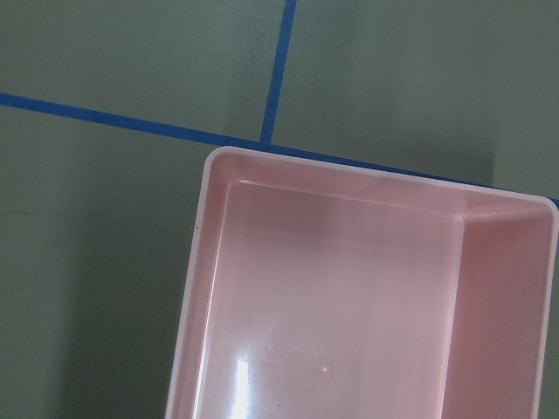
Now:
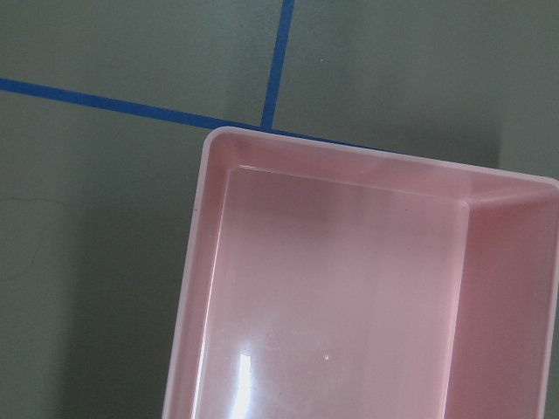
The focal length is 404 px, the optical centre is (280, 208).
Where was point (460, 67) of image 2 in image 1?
[455, 84]
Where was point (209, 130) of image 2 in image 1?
[209, 146]
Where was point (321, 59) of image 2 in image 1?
[319, 77]
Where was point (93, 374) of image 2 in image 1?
[93, 386]
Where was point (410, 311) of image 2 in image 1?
[406, 323]
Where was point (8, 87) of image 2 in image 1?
[12, 103]
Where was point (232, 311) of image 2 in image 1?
[232, 323]
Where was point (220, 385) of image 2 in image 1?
[219, 397]
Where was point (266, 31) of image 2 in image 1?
[266, 49]
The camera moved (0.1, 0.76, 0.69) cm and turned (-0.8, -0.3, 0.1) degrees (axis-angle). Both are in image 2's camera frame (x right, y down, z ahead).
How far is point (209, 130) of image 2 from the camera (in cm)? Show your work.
Match in image 1: (209, 146)
Lens distortion: small
With the camera's turn undone = (209, 146) rotated by (0.8, 0.3, -0.1) degrees = (211, 140)
Parallax in y = 140 - 130 = 10 px
Pixels from centre = 140 - 208 = -68 px
Depth = (focal length * move down - pixels from centre * move ahead) / parallax = (404 * 0.76 - (-68) * 0.69) / 10 = (307.04 - (-46.92)) / 10 = 353.96 / 10 = 35.4 cm
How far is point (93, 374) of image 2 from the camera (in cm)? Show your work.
Match in image 1: (93, 386)
Lens distortion: small
With the camera's turn undone = (93, 386) rotated by (0.8, 0.3, -0.1) degrees = (97, 379)
Parallax in y = 379 - 374 = 5 px, too small to triangulate
Estimated depth ≈ 33.9 cm
